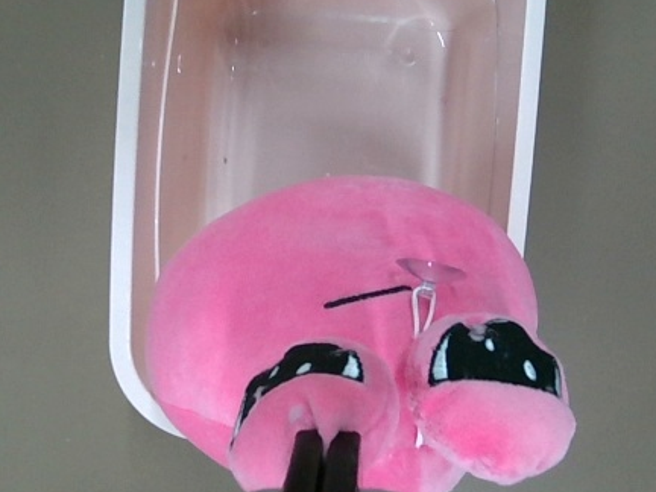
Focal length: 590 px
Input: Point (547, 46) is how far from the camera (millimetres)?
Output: Looks like 470 millimetres.
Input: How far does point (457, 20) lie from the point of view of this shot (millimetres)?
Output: Approximately 451 millimetres.
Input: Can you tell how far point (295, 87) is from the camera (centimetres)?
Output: About 46.8 centimetres.
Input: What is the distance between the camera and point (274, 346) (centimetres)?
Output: Roughly 20.4 centimetres.
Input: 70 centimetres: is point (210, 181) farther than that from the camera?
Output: no
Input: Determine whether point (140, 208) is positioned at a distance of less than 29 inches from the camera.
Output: yes
